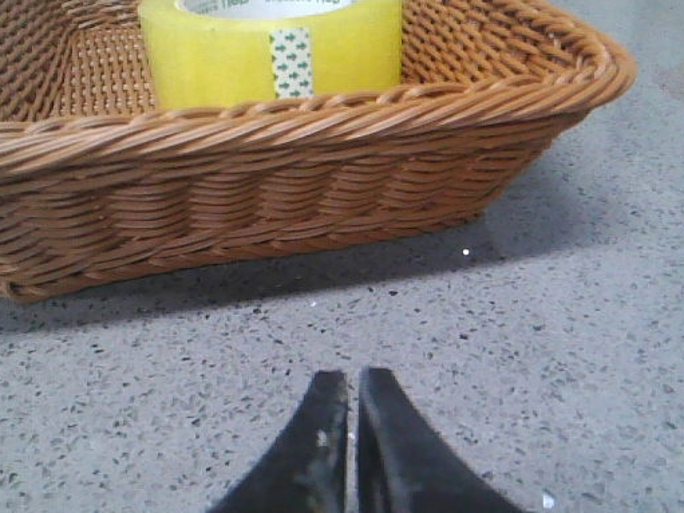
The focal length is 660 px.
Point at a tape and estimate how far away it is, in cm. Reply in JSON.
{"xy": [269, 36], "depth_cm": 24.3}
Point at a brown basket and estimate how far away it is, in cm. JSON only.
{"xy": [321, 114], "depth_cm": 17.7}
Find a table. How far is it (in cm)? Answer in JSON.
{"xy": [616, 327], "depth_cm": 20.6}
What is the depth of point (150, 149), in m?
0.165
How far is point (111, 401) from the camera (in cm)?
18.3
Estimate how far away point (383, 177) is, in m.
0.201
